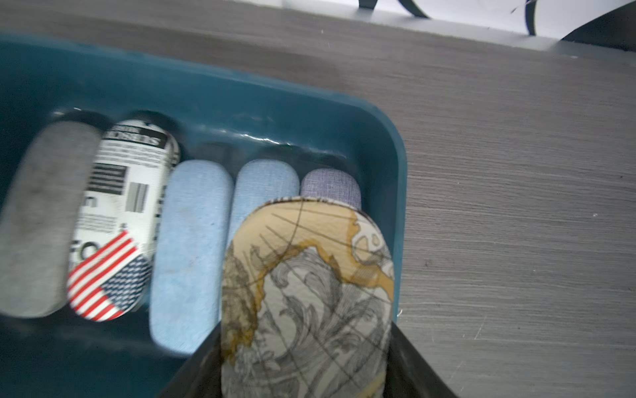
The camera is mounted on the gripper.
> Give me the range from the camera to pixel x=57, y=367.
0.182 metres
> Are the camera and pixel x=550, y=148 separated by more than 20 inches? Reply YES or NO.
NO
